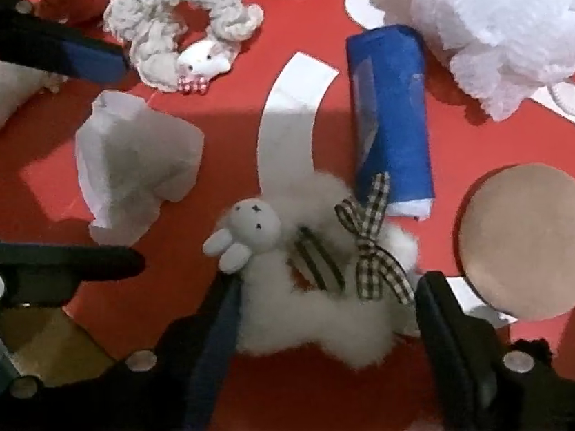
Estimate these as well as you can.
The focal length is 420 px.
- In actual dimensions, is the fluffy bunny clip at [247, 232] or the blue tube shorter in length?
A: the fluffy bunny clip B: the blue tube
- A: the fluffy bunny clip
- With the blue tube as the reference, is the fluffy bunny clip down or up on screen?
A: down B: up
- A: down
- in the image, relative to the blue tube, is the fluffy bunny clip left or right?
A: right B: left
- B: left
